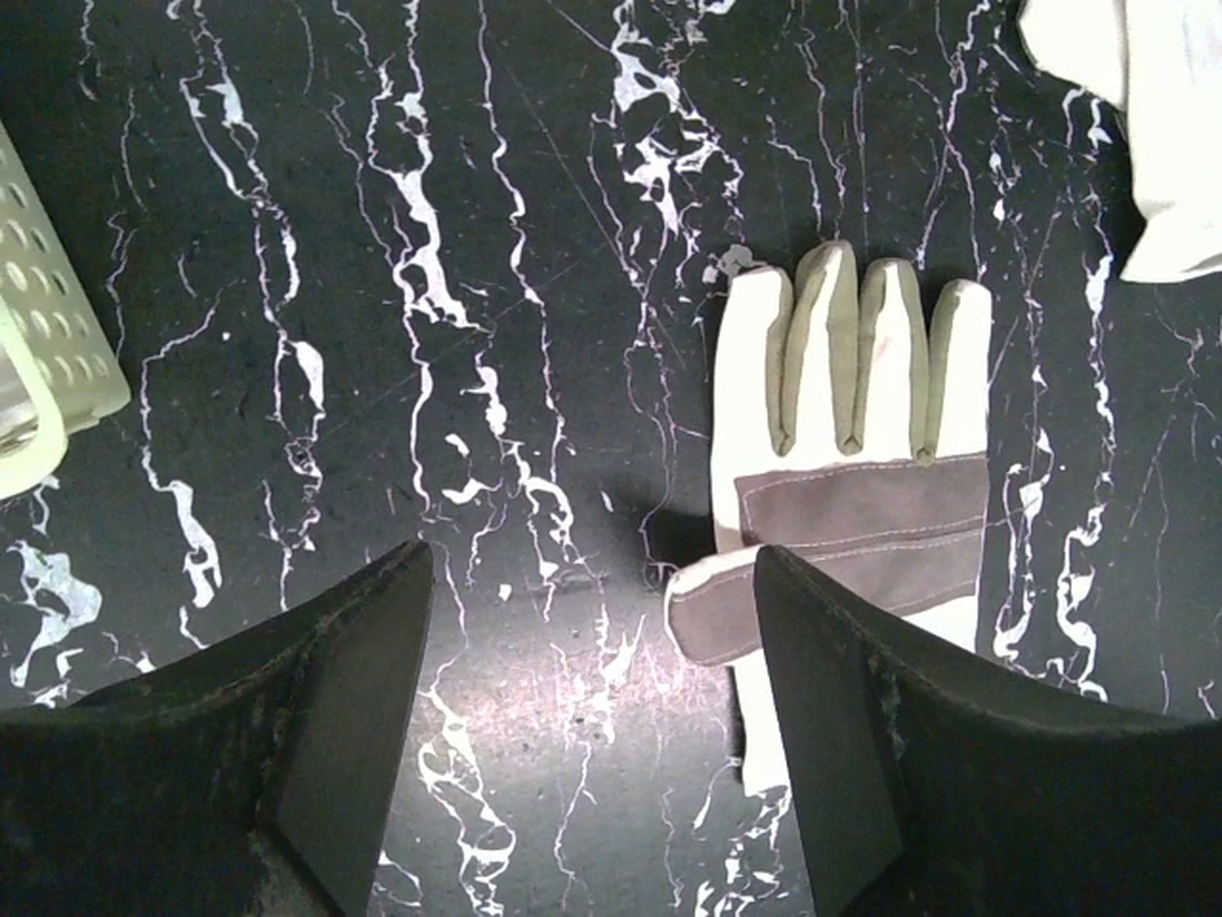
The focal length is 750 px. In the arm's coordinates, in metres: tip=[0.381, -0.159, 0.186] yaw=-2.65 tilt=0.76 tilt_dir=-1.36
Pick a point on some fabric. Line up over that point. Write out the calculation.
Fabric: pixel (1148, 56)
Where the gripper would land: (493, 450)
Error right in the image ~ 0.291 m
Error up in the image ~ 0.174 m
Image right, in the arm's axes = (cos(yaw), sin(yaw)) = (cos(-2.65), sin(-2.65)) = (-0.882, -0.472)
Image up, in the arm's axes = (-sin(yaw), cos(yaw)) = (0.472, -0.882)
Move = error right * image right + error up * image up = 0.291 * (-0.882, -0.472) + 0.174 * (0.472, -0.882) = (-0.175, -0.291) m
Target = tip + move = (0.381, -0.159) + (-0.175, -0.291) = (0.206, -0.450) m
Distance to move = sqrt((-0.175)**2 + (-0.291)**2) = 0.340 m
Lined up before the move (within 0.02 m)? 0.340 >= 0.02, so no
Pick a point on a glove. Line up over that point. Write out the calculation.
Glove: pixel (850, 421)
Where the gripper would land: (493, 450)
Error right in the image ~ 0.159 m
Error up in the image ~ 0.011 m
Image right, in the arm's axes = (cos(yaw), sin(yaw)) = (cos(-2.65), sin(-2.65)) = (-0.882, -0.472)
Image up, in the arm's axes = (-sin(yaw), cos(yaw)) = (0.472, -0.882)
Move = error right * image right + error up * image up = 0.159 * (-0.882, -0.472) + 0.011 * (0.472, -0.882) = (-0.135, -0.085) m
Target = tip + move = (0.381, -0.159) + (-0.135, -0.085) = (0.246, -0.244) m
Distance to move = sqrt((-0.135)**2 + (-0.085)**2) = 0.160 m
Lined up before the move (within 0.02 m)? 0.160 >= 0.02, so no
